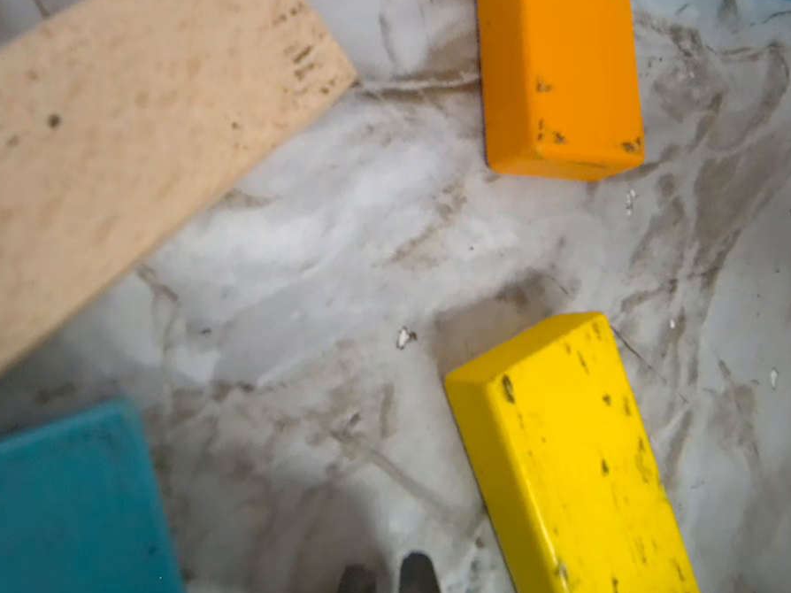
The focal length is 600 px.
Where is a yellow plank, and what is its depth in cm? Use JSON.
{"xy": [543, 401], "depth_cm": 10.1}
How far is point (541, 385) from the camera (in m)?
0.101
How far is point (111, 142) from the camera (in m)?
0.077
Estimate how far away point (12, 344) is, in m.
0.071
